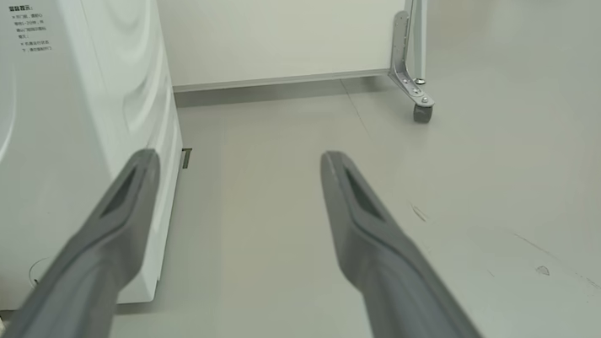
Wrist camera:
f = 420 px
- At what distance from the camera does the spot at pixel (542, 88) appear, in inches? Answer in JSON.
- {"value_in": 42.1}
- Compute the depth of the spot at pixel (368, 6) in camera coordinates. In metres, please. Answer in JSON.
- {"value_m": 0.909}
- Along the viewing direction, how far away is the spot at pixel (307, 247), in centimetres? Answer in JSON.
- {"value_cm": 65.6}
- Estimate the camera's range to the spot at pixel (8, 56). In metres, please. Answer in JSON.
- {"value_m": 0.316}
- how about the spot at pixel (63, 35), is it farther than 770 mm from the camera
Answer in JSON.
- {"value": false}
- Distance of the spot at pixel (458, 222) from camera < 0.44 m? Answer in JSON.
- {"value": false}
